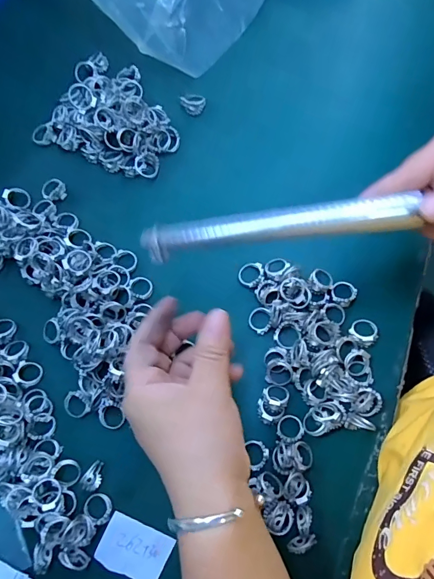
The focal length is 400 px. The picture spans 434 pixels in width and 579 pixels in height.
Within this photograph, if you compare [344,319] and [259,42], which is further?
[259,42]

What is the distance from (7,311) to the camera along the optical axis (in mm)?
376

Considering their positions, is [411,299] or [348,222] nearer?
[348,222]

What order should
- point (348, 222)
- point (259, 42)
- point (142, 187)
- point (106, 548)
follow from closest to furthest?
point (348, 222), point (106, 548), point (142, 187), point (259, 42)

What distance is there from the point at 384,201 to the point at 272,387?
16.5cm

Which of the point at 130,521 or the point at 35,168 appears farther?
the point at 35,168

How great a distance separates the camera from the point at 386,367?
1.041 ft

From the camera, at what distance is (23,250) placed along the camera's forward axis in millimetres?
373

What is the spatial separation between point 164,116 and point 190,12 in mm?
148

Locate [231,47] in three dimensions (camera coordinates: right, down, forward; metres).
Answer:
(0.019, -0.252, 0.458)

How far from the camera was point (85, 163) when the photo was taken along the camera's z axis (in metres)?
0.423

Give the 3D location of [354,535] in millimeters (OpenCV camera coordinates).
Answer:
(105, 190, 282)

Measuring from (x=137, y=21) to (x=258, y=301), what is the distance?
0.325 m

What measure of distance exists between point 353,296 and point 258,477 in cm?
16.8

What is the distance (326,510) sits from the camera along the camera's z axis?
289mm

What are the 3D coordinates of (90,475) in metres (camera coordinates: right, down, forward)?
(-0.098, 0.149, 0.312)

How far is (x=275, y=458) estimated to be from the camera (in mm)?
301

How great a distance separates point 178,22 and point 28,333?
0.362 m

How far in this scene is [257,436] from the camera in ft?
1.018

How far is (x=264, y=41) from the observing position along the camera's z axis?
0.455 meters

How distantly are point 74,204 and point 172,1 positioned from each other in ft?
0.680

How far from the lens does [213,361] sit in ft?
0.767

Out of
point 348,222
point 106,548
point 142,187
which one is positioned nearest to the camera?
point 348,222
